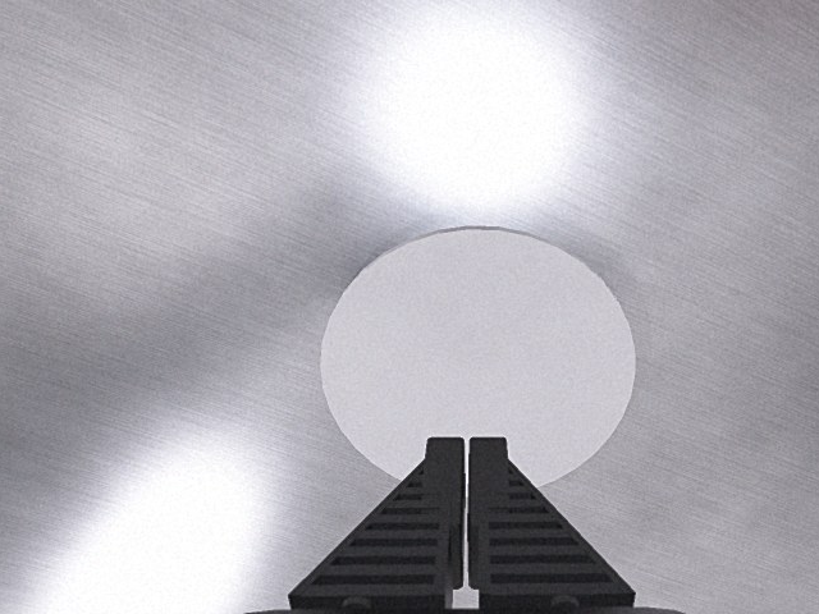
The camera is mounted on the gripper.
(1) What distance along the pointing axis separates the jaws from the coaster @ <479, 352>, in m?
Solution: Around 0.034 metres to go.
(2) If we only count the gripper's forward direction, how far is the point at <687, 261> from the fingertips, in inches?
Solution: That'd be 1.5 inches.
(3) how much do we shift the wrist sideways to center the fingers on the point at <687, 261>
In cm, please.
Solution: 6.6 centimetres right.
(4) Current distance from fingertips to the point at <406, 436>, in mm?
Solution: Close to 45 millimetres.
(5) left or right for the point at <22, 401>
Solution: Left, judging by the image.
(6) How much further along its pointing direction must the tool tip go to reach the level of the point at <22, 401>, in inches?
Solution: Approximately 1.5 inches.
